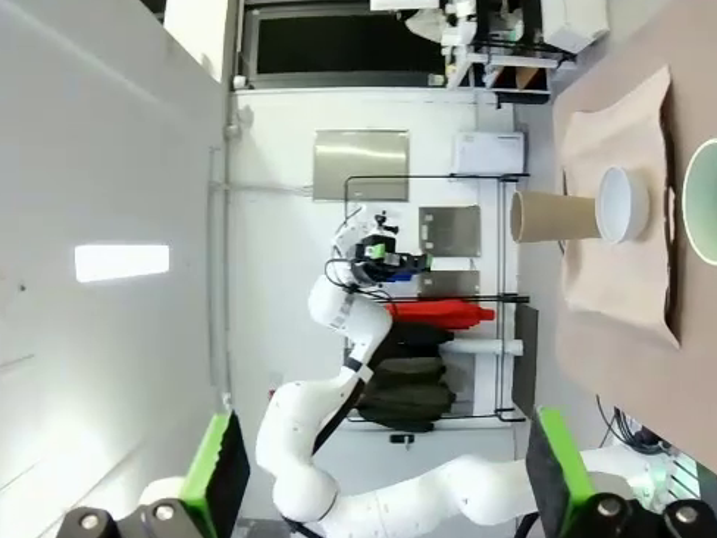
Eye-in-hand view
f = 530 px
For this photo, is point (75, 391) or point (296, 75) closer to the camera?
Point (75, 391), I think.

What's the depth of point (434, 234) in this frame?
It's 490cm away.

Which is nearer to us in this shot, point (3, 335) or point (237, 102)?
Point (3, 335) is in front.

